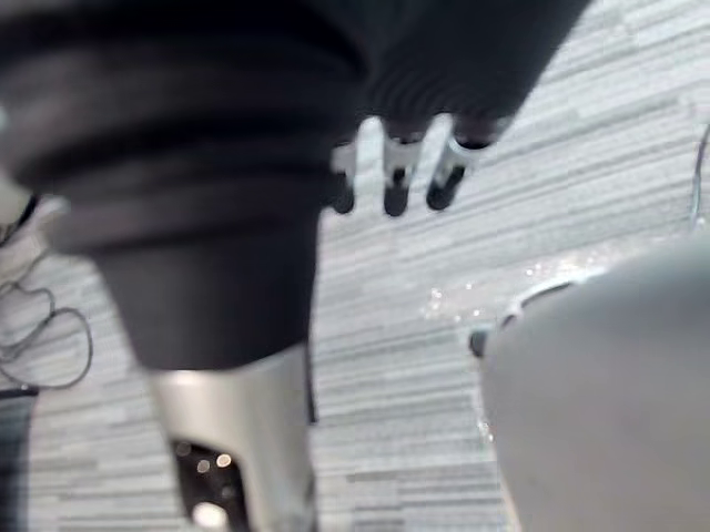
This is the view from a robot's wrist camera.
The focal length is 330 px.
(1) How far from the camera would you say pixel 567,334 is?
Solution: 0.182 m
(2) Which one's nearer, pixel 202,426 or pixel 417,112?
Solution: pixel 202,426
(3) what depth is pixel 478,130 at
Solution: 0.099 m
